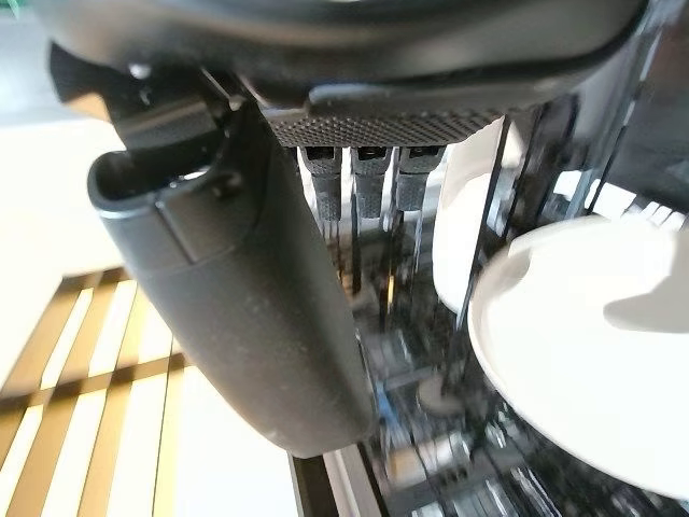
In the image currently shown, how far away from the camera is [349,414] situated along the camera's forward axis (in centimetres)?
9.4

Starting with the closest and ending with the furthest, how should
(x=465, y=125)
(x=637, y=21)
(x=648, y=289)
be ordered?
(x=637, y=21), (x=465, y=125), (x=648, y=289)

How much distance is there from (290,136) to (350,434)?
0.086 meters

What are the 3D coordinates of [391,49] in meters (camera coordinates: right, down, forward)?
(0.007, -0.032, 0.048)

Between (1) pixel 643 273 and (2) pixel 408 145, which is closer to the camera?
(2) pixel 408 145

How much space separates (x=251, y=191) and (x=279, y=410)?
0.178 feet

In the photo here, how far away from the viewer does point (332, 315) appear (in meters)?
0.079

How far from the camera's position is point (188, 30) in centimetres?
4.4

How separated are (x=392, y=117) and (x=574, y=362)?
11.68 inches

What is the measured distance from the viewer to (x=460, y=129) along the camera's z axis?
0.072 m

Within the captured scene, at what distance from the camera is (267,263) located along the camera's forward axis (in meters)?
0.062

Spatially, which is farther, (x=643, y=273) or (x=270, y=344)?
(x=643, y=273)

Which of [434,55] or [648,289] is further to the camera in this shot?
[648,289]

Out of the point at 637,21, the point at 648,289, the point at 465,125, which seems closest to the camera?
the point at 637,21

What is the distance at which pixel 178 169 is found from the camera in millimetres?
55

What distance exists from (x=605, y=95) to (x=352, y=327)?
0.945 ft

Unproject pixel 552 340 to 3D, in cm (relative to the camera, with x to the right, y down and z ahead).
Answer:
(18.1, 6.2, 28.3)

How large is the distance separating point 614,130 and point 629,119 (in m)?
0.011

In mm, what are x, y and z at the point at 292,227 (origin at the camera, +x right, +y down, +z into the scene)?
(-10, -8, 66)

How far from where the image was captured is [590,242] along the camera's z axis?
0.870ft

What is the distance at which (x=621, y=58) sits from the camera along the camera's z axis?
22.5 cm

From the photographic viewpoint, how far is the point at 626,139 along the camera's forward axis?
248 mm

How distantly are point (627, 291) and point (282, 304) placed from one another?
30.2 cm
